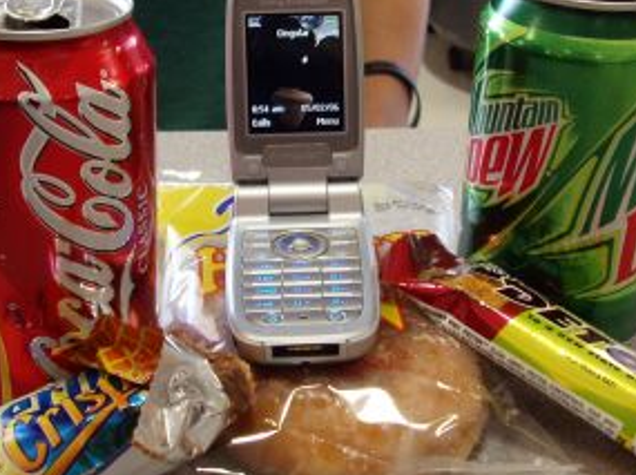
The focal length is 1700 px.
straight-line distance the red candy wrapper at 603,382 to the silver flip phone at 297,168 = 0.12 m
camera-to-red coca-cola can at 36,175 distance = 0.46 m
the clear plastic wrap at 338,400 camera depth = 0.49 m
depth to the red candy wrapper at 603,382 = 0.49 m
